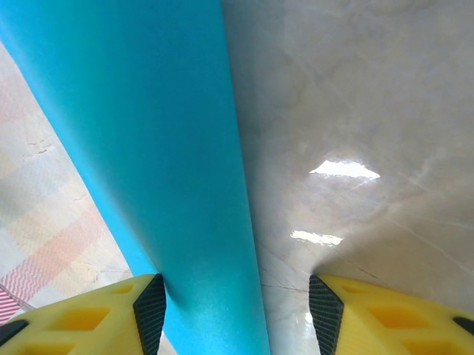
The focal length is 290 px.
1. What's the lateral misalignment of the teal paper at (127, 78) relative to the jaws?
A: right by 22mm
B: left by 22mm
B
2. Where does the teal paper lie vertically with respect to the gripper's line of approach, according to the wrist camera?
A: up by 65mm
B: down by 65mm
A
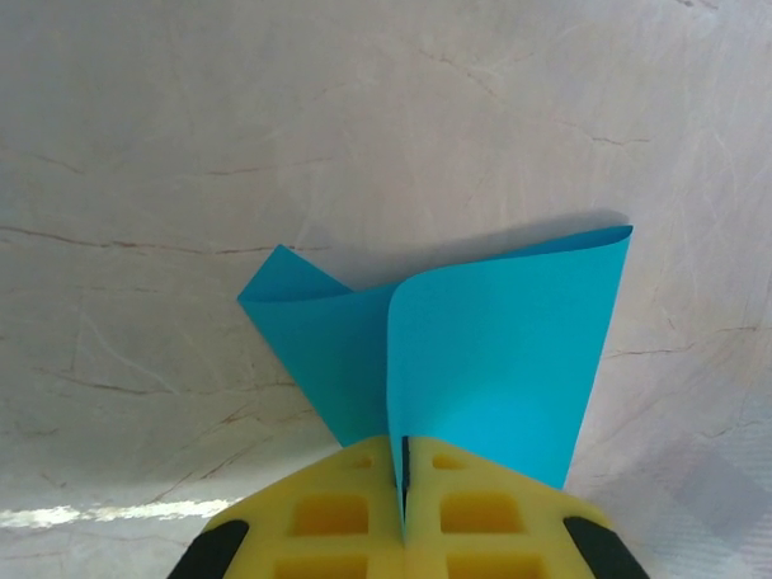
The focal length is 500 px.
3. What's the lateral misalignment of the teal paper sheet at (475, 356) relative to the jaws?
Right by 15mm
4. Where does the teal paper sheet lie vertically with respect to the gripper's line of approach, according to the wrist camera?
Up by 12mm
